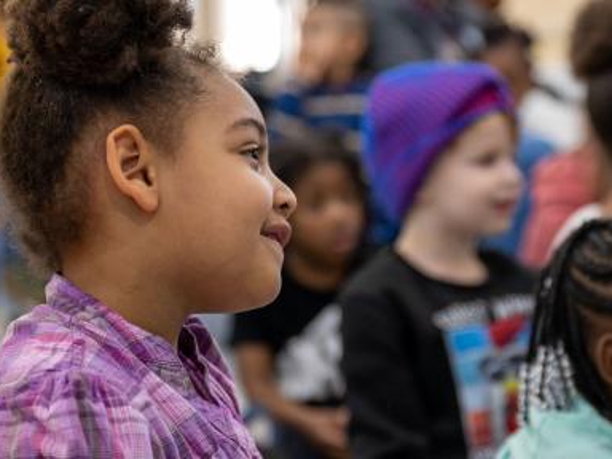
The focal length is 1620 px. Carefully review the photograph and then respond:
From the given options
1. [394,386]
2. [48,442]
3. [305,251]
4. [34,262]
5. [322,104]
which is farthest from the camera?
[322,104]

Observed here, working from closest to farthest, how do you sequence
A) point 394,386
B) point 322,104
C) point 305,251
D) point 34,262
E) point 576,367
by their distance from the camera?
1. point 34,262
2. point 576,367
3. point 394,386
4. point 305,251
5. point 322,104

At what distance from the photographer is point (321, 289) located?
13.4 feet

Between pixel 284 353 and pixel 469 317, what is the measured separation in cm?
95

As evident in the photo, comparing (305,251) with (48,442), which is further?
(305,251)

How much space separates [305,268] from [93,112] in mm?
2469

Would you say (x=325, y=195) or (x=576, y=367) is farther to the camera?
(x=325, y=195)

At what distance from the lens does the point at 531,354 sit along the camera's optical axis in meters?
2.31

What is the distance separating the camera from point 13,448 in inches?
59.2

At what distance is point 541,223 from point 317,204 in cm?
58

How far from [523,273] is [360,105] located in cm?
211

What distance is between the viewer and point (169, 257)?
170 cm

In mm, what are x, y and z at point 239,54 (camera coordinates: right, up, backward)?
(-408, 1077, -10017)

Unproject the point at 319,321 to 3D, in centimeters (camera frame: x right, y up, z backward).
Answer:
(3, -23, -401)

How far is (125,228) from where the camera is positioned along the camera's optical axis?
5.54ft

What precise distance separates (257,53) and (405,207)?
22.6 feet

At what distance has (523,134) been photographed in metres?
5.28

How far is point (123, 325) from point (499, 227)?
1760 mm

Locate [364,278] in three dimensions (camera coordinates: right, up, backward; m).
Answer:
(0.11, -0.10, -3.20)

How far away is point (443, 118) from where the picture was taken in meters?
3.34

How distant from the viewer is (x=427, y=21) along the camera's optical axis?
5.88 metres

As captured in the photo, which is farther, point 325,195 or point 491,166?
point 325,195

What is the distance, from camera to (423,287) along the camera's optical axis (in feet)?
10.5
